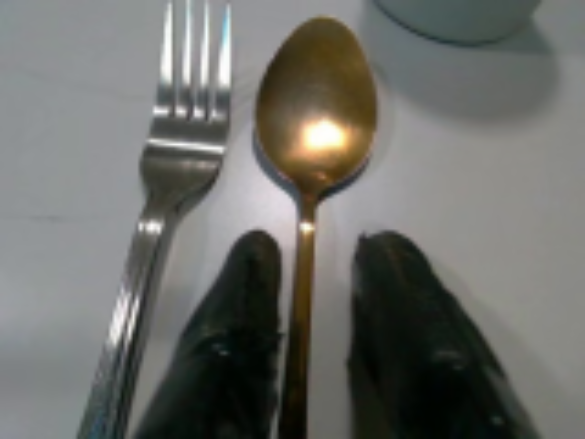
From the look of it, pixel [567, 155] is 12.5 cm from the camera.
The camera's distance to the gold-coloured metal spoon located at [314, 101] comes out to 12.2 cm.
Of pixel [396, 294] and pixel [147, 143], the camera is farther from pixel [147, 143].
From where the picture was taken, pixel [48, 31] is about 13.0 cm away.
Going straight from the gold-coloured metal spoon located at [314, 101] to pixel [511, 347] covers 9.2 cm.
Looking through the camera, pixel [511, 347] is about 9.8 cm away.
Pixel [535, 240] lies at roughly 11.0 cm from the camera.
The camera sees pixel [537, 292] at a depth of 10.4 cm.
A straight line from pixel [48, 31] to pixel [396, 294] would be 14.5 cm long.
